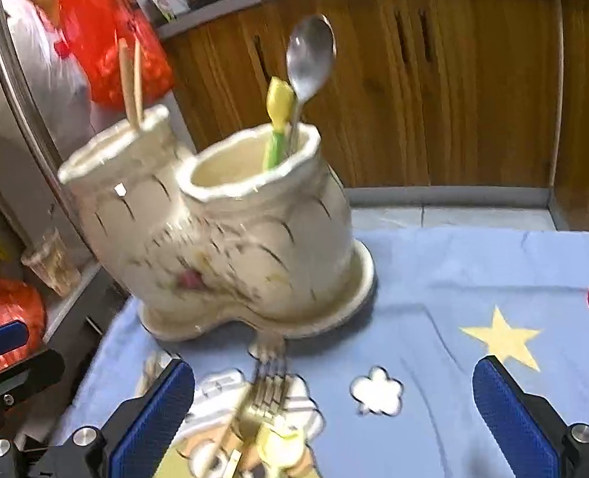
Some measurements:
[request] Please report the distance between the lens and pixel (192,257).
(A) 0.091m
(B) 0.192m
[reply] (B)
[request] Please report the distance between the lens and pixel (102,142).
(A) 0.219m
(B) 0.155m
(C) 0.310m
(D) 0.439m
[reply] (A)
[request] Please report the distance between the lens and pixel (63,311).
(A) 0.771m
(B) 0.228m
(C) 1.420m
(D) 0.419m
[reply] (D)
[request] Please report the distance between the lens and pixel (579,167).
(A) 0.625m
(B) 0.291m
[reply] (A)
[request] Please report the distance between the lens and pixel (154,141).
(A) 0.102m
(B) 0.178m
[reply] (B)
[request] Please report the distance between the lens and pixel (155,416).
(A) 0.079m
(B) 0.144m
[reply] (A)
